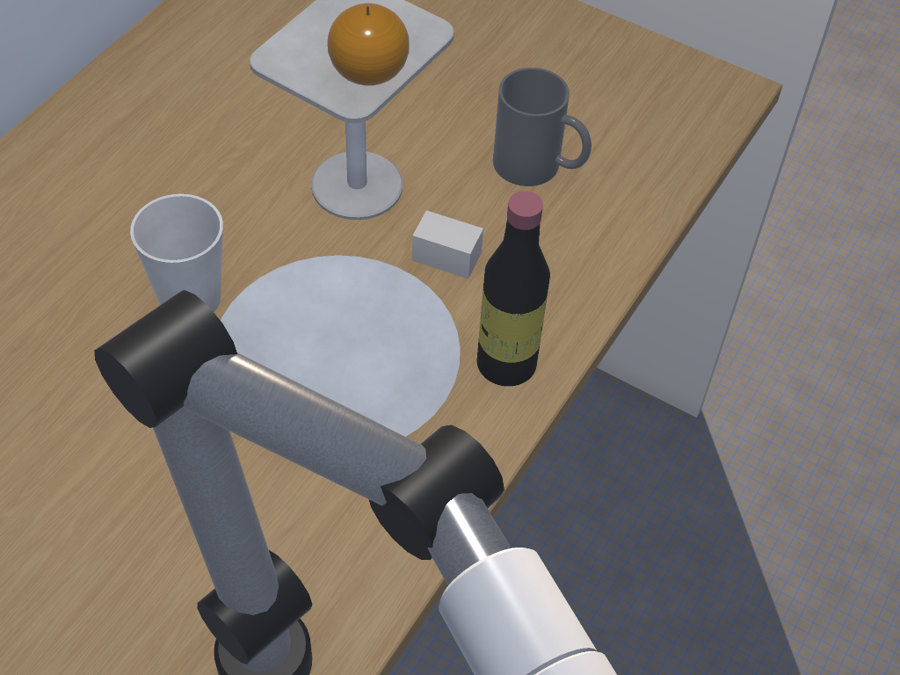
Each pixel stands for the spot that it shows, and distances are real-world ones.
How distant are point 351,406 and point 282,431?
454 millimetres

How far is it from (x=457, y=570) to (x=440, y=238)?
602 mm

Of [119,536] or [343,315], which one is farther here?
[343,315]

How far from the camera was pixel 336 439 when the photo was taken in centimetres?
84.2

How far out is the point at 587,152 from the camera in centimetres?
143.3

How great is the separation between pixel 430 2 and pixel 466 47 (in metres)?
0.094

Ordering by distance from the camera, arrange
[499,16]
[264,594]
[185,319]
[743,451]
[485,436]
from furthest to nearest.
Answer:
[743,451], [499,16], [485,436], [264,594], [185,319]

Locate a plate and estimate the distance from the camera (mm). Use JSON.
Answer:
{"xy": [352, 336], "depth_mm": 1342}

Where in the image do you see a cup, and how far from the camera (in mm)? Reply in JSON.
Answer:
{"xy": [178, 239], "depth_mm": 1344}

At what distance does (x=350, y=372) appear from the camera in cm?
131.6

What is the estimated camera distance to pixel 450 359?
1.317 meters

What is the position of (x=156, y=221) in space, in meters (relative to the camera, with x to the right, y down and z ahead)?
(-0.287, -0.114, 1.315)

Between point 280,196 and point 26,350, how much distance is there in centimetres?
31.7

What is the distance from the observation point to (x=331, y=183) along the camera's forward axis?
1.462 metres

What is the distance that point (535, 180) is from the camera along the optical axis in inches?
58.06

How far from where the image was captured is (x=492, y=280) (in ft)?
3.971

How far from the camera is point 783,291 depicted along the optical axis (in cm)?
248.0

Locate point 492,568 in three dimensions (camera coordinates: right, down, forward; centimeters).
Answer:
(2.6, 13.9, 80.6)

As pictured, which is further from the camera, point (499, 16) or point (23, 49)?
point (499, 16)
